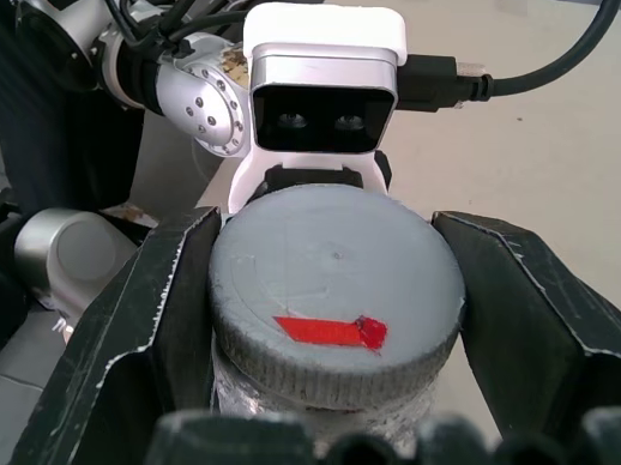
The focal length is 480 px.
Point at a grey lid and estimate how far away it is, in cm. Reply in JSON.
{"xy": [315, 252], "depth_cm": 8.6}
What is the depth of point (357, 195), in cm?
10.2
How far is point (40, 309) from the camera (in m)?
0.396
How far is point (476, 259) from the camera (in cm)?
8.3
